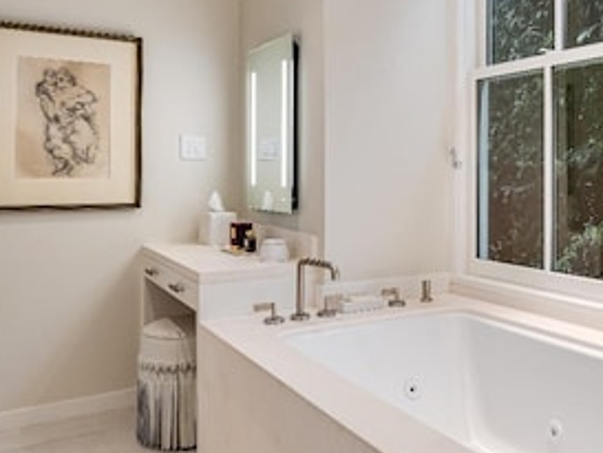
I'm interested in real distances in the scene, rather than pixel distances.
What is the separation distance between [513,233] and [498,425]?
725mm

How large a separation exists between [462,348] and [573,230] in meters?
0.59

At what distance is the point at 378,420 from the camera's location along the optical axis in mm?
1407

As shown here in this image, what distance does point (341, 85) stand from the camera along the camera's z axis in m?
2.53

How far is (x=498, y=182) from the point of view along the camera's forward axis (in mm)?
2573

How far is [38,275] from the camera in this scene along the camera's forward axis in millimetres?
3140

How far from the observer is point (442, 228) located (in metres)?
2.77

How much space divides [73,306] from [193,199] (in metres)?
0.67

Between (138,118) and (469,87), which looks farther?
(138,118)

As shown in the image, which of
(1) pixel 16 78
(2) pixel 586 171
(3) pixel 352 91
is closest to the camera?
(2) pixel 586 171

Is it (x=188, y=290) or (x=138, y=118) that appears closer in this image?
(x=188, y=290)

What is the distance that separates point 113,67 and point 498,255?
190 centimetres

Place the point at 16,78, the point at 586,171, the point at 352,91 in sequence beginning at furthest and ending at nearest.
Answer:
the point at 16,78 > the point at 352,91 > the point at 586,171

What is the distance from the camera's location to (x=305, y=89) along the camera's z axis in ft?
8.71

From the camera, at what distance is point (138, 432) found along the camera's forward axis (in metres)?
2.95

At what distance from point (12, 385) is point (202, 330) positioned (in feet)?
3.88

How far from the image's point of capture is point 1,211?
3.05 m

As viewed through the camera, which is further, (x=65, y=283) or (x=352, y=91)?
(x=65, y=283)

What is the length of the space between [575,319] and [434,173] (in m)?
0.88

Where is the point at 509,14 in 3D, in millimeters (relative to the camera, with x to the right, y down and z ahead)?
(827, -851, 2463)

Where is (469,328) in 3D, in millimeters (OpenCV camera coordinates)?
(620, 372, 2382)

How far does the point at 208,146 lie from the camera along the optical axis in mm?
3359

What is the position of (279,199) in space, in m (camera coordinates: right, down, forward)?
(-0.08, -0.12, 2.86)
